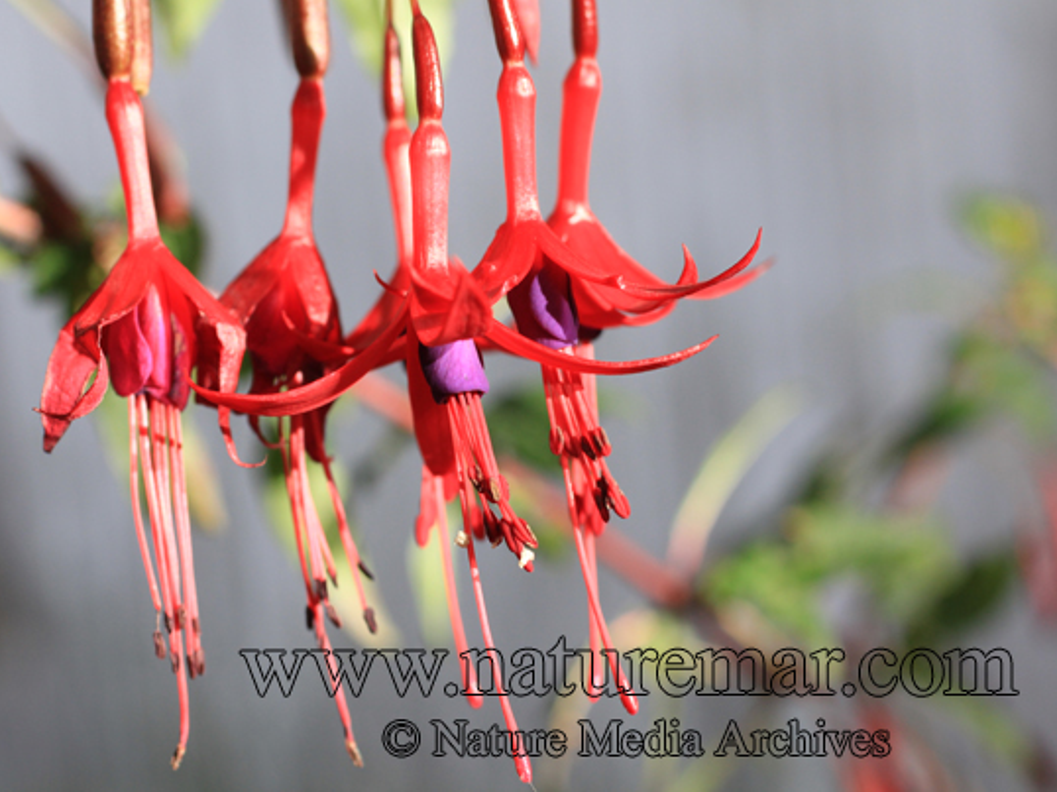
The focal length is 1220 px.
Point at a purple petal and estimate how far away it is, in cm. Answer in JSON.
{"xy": [545, 307], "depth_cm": 9.4}
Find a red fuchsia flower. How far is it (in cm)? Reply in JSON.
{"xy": [439, 354], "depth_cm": 9.1}
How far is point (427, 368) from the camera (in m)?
0.092
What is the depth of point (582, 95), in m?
0.105
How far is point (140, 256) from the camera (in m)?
0.094
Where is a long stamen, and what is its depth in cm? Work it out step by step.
Pixel: (162, 559)
Endpoints: (142, 394), (177, 767)
Span in pixels = sqrt((177 - 142)^2 + (767 - 394)^2) = 375 px
Physical span: about 3.0 cm
Distance from the camera = focal length * physical span / span in pixels = 1220 * 3.0 / 375 = 9.8 cm
